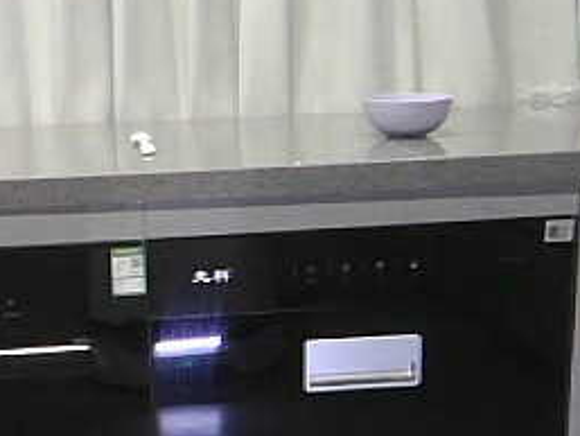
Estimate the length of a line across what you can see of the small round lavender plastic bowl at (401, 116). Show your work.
Actual size ≈ 11.3 cm
Edge pixels: (368, 116), (447, 116)
Size in pixels = 447 - 368 = 79 px
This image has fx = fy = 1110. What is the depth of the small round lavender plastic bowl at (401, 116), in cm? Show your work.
Distance = focal length * actual size / size in pixels = 1110 * 11.3 / 79 = 158.8 cm
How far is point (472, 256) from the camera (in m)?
1.50
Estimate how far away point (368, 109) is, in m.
1.65
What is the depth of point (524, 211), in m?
1.49
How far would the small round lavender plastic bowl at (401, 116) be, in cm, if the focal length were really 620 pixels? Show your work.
Distance = focal length * actual size / size in pixels = 620 * 11.3 / 79 = 88.7 cm
